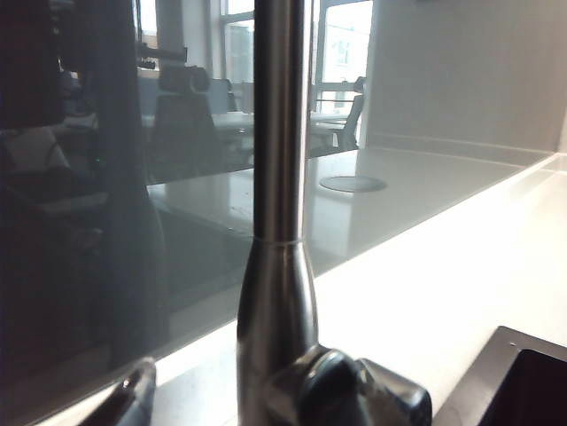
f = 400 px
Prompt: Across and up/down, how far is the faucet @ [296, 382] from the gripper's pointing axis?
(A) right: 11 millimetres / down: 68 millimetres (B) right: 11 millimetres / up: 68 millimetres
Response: (A) right: 11 millimetres / down: 68 millimetres

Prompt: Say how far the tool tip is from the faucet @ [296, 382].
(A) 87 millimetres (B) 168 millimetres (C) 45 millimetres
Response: (A) 87 millimetres

